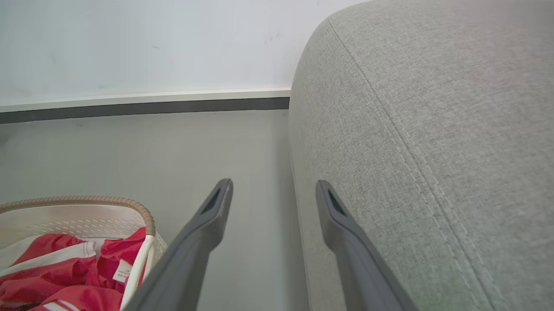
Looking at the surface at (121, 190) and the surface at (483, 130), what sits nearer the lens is the surface at (483, 130).
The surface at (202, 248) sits 7.5 cm from the camera.
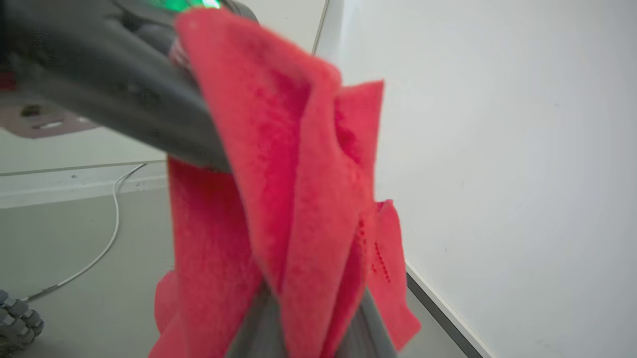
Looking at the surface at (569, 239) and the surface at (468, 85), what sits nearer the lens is the surface at (569, 239).
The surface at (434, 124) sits 50.5 cm from the camera.
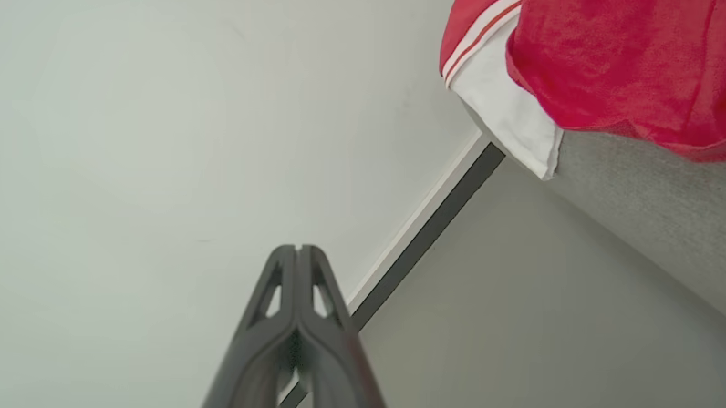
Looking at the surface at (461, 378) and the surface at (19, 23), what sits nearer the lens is the surface at (19, 23).
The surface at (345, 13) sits 62.8 cm from the camera.
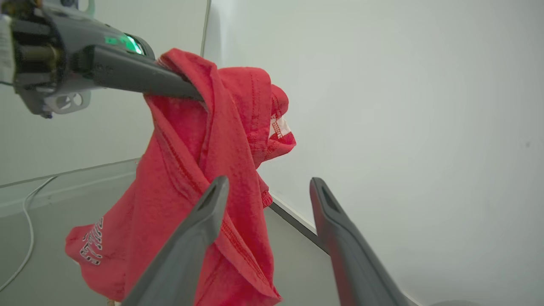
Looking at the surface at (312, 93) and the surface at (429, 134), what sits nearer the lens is the surface at (429, 134).
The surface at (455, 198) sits 51.9 cm from the camera.
